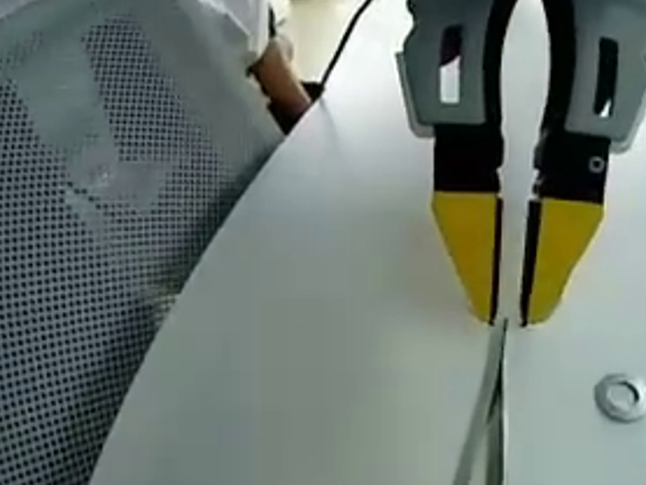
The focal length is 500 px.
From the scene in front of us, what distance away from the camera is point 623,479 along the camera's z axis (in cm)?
11.4

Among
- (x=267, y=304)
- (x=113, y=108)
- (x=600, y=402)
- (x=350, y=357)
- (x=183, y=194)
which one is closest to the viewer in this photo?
(x=600, y=402)

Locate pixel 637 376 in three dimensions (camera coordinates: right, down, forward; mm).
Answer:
(107, 44, 139)

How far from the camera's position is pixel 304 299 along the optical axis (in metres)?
0.201

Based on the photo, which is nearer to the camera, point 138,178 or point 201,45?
point 138,178

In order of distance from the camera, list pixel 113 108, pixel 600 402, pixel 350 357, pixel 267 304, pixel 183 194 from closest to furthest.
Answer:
pixel 600 402
pixel 350 357
pixel 267 304
pixel 113 108
pixel 183 194

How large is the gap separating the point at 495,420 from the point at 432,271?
0.237 feet

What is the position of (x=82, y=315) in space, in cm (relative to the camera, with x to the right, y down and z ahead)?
(-11.5, 2.7, 21.1)

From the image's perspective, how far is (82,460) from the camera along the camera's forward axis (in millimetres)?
189

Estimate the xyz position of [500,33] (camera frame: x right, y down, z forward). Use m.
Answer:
(0.051, -0.070, 0.144)

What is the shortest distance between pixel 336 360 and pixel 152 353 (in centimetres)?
8.3

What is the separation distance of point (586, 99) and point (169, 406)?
0.588 feet

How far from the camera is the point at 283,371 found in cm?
17.6

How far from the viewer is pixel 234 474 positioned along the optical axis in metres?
0.149

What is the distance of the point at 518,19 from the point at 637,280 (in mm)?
389

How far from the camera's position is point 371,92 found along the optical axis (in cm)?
34.5

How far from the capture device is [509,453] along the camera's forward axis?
132mm

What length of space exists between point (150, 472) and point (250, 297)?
0.273 feet

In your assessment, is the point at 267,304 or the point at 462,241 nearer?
the point at 462,241

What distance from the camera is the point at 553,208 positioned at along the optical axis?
0.457 ft

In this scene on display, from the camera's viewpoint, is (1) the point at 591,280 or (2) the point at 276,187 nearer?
(1) the point at 591,280

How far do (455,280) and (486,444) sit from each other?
0.072m

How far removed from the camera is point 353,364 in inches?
6.74
